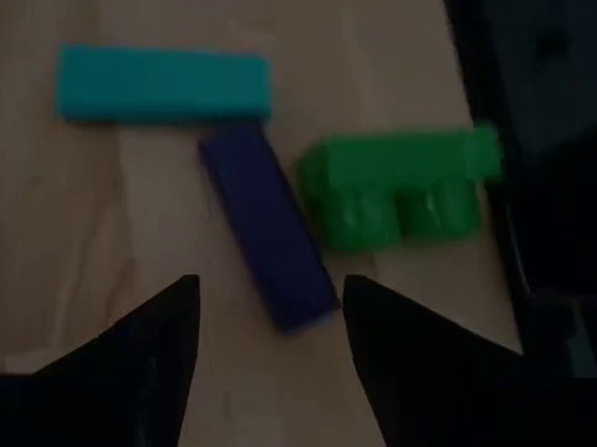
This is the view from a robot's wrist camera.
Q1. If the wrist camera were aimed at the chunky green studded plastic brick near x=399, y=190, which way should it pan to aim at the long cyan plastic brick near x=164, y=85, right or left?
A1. left

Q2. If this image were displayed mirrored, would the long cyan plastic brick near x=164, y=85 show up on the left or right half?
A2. right

